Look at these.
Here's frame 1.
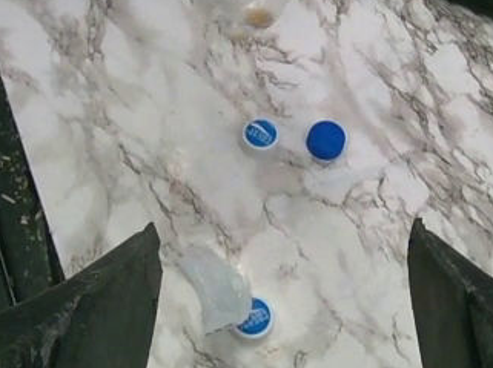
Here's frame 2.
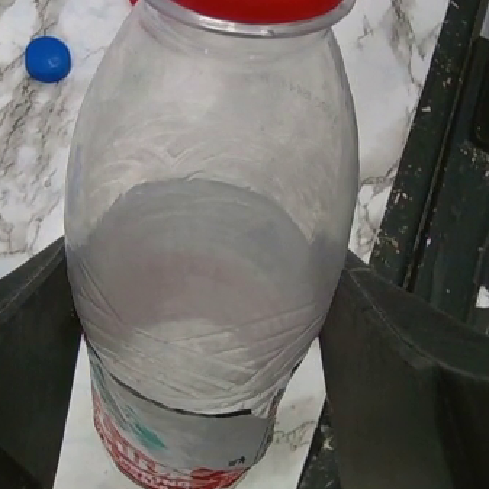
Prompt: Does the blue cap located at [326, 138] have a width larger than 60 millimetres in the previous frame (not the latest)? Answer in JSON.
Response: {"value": false}

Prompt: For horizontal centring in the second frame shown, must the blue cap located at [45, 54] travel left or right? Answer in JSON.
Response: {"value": "right"}

